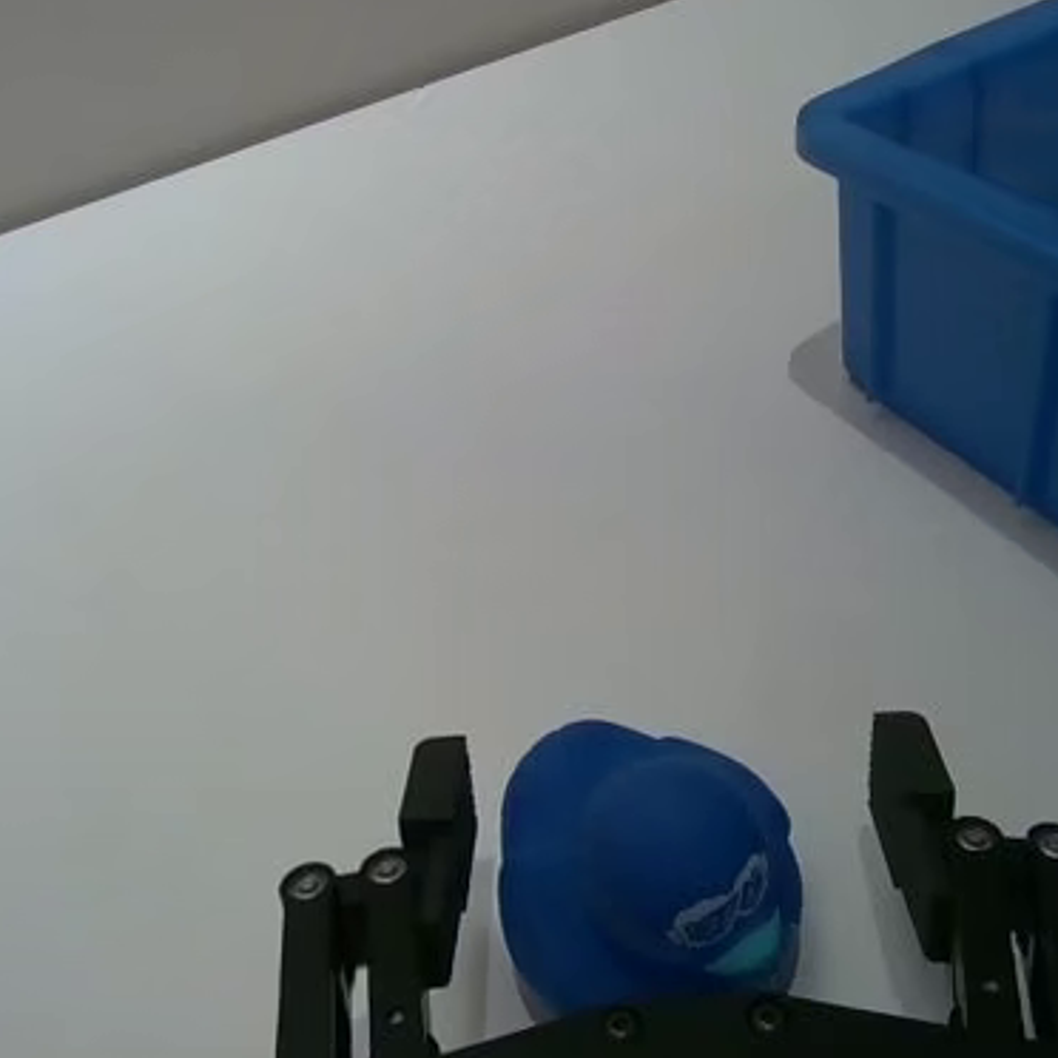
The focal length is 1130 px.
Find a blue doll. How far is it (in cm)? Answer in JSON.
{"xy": [647, 854], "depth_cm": 15.0}
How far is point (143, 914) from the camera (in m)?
0.196
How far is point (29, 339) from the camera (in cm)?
34.6
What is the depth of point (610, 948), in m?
0.154
